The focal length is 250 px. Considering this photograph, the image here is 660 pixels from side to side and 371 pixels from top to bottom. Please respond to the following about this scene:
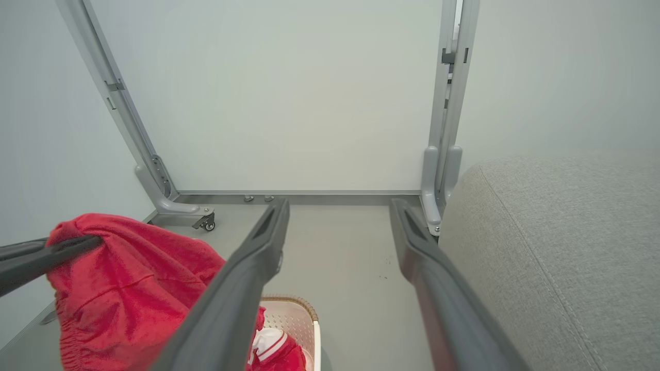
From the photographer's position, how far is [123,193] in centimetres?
76.0

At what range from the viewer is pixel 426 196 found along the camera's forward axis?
0.799 metres

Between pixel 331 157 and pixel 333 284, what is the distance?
1.273 ft

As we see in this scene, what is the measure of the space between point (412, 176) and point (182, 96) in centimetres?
77.6

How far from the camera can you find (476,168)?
0.473m

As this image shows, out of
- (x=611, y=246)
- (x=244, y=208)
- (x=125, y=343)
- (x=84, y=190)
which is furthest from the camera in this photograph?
(x=244, y=208)

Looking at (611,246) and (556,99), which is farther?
(556,99)

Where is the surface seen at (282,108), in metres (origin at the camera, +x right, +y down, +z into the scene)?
(-0.141, -0.230, 0.766)

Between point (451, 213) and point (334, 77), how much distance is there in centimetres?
46.6

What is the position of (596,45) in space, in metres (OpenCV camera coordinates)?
(0.633, -0.330, 0.561)

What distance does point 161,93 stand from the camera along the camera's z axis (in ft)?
2.598

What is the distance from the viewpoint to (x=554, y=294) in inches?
9.49

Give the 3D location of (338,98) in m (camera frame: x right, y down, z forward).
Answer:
(0.027, -0.248, 0.726)

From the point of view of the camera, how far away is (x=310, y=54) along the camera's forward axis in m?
0.678

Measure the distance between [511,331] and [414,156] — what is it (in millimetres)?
580

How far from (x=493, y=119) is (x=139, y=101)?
1088mm

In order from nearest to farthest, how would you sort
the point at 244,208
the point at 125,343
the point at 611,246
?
the point at 125,343 → the point at 611,246 → the point at 244,208

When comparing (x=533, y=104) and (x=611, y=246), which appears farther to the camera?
(x=533, y=104)

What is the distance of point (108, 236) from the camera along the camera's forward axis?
20.2 cm

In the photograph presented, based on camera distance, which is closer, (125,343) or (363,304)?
(125,343)

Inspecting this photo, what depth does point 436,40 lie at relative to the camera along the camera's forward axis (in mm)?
620

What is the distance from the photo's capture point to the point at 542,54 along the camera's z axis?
59.2cm

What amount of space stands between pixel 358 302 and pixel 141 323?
49.1cm
